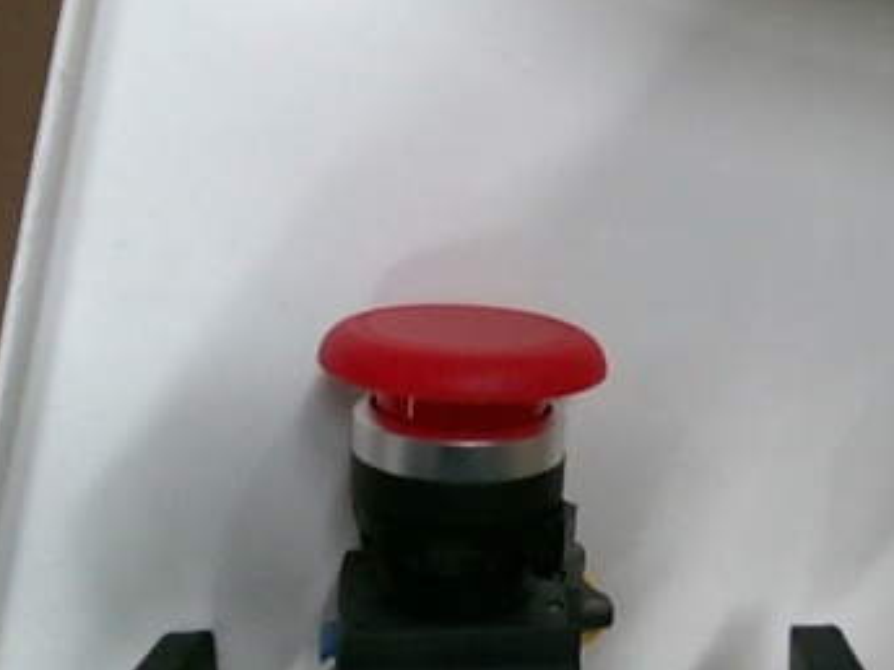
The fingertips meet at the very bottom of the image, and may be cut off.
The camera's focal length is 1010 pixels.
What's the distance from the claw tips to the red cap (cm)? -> 6.1
